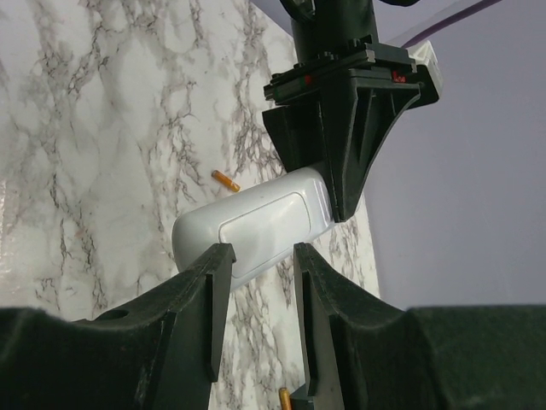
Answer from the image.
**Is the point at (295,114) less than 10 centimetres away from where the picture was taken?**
no

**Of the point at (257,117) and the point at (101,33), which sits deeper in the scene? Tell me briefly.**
The point at (257,117), by depth.

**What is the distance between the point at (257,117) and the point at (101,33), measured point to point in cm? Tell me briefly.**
I get 24.6 centimetres.

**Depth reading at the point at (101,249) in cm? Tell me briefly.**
The depth is 30.4 centimetres.

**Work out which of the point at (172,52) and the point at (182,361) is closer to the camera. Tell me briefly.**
The point at (182,361).

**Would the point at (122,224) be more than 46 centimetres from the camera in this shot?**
no

